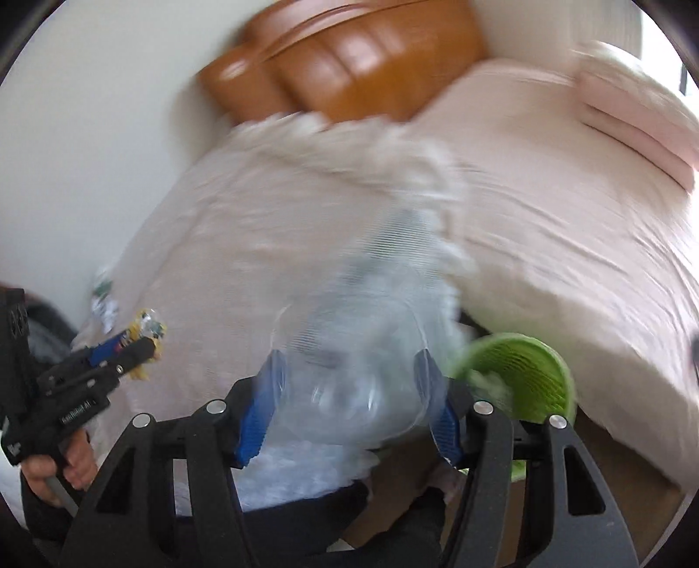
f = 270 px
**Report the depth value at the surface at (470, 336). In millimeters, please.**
About 567 mm

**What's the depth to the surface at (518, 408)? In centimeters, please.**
About 52.1 cm

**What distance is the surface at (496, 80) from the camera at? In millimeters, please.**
About 816 mm

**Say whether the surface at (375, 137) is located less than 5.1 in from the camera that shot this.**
No

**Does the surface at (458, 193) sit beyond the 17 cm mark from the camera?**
Yes

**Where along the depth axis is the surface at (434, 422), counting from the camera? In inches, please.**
About 3.4 in

